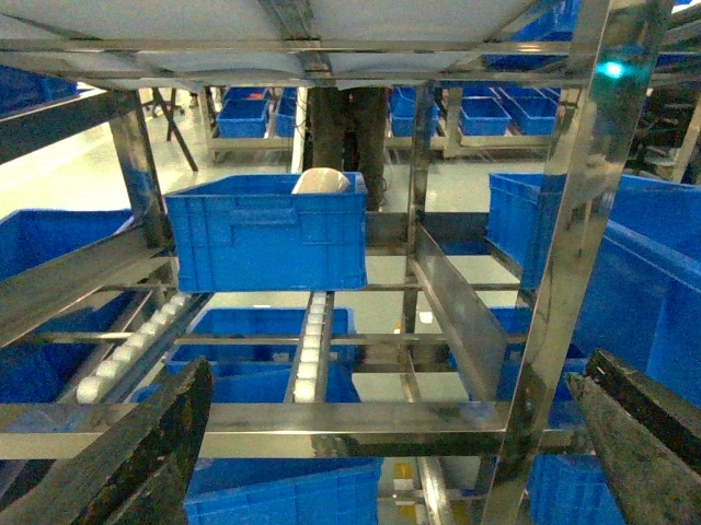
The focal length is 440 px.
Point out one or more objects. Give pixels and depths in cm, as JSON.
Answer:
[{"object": "mid-sized crate", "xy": [268, 231], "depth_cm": 70.1}]

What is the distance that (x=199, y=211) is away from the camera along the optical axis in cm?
68.7

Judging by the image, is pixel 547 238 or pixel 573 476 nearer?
pixel 547 238

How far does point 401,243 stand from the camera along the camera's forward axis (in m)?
1.131

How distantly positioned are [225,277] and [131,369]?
0.721 feet

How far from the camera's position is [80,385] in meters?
0.498

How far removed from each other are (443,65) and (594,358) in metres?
0.656

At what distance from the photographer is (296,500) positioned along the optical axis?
0.656 m

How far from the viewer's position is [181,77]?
72.9cm

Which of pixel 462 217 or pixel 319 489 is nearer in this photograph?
pixel 319 489

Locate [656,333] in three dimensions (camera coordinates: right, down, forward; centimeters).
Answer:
(26.4, 5.3, 39.3)

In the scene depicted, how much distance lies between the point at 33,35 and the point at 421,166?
759 mm

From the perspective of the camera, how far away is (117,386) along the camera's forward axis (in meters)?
0.513

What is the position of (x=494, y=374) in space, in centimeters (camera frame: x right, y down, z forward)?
(14.9, 11.2, 49.0)

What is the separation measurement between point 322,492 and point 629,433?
2.156ft

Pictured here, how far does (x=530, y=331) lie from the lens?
0.366 metres

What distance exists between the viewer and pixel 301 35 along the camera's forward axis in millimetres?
458

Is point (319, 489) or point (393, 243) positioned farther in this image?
point (393, 243)
